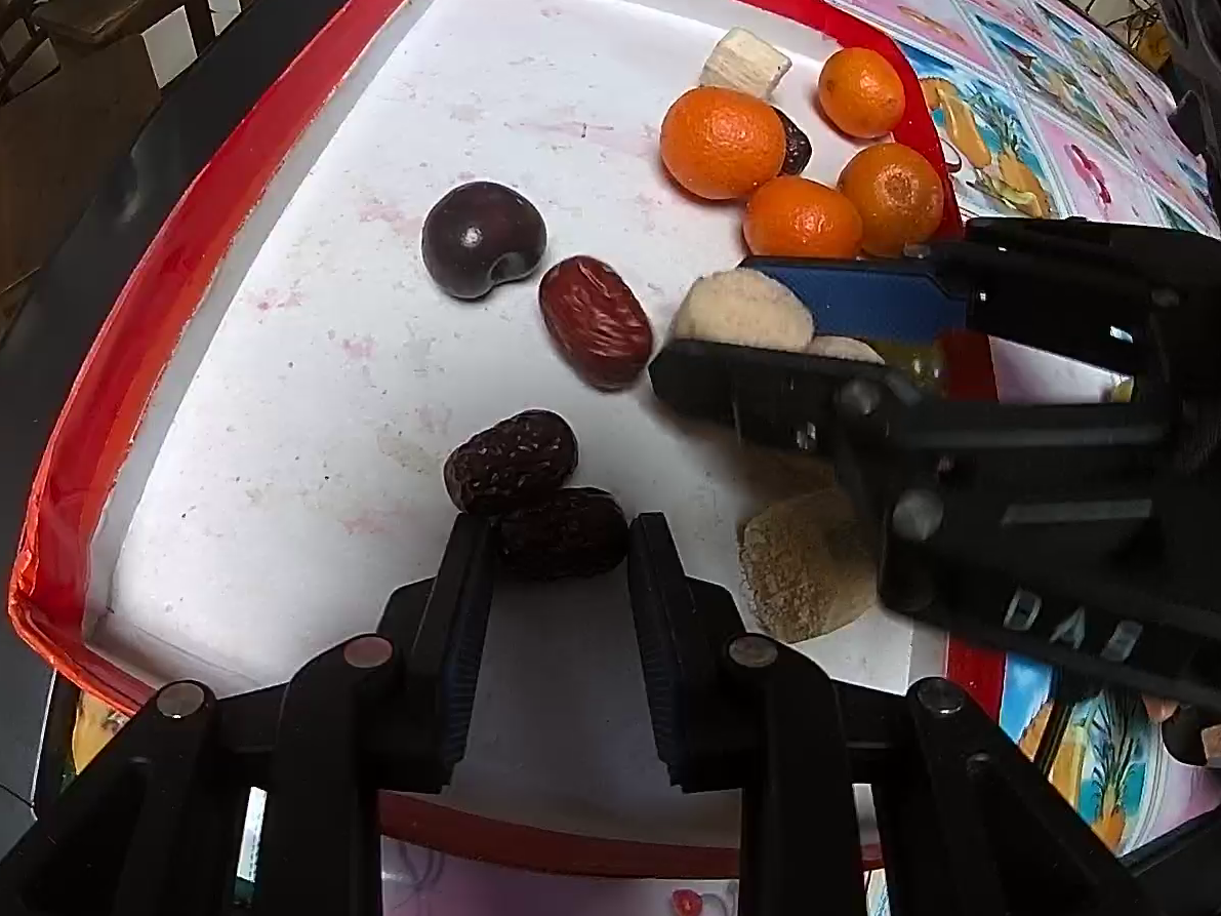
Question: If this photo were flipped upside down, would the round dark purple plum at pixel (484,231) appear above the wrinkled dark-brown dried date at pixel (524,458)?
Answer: no

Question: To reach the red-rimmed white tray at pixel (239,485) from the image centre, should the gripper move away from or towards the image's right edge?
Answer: away from

